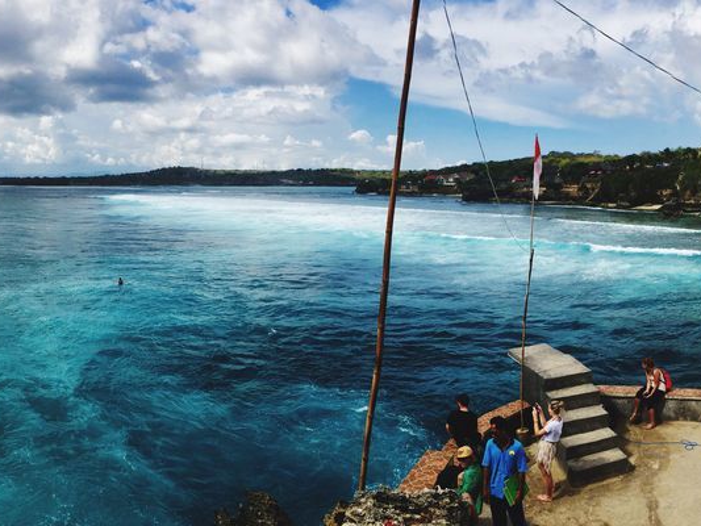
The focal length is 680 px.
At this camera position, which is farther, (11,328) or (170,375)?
(11,328)

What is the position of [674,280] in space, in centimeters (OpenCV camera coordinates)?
(1605, 91, 3807)

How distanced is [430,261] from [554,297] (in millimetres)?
13274

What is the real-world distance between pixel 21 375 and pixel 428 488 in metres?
13.6

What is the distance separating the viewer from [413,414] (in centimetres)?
1677

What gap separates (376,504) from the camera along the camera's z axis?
8.79m

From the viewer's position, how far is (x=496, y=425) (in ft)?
33.0

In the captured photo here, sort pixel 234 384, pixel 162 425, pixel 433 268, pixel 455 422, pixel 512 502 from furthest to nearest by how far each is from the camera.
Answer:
pixel 433 268
pixel 234 384
pixel 162 425
pixel 455 422
pixel 512 502

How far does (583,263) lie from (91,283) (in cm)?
2952

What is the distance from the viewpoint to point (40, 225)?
241ft

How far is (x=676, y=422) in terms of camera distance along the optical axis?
13.1 m

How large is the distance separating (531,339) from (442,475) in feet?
48.7

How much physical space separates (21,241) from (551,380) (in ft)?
177

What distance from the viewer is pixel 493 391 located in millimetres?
18616

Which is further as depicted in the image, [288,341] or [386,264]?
[288,341]

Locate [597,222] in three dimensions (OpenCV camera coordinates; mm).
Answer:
(27946, -4676, 85565)

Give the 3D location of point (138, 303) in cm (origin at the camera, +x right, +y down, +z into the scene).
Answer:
(-945, 178, 2899)

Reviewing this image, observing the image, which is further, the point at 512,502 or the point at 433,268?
the point at 433,268

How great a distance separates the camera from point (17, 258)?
43.7 meters

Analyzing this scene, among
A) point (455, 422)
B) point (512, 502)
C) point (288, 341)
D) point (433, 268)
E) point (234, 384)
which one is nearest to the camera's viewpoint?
point (512, 502)

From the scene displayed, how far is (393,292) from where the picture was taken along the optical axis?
110 feet

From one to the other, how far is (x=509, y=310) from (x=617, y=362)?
7.84 m

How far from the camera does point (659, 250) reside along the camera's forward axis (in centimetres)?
5307
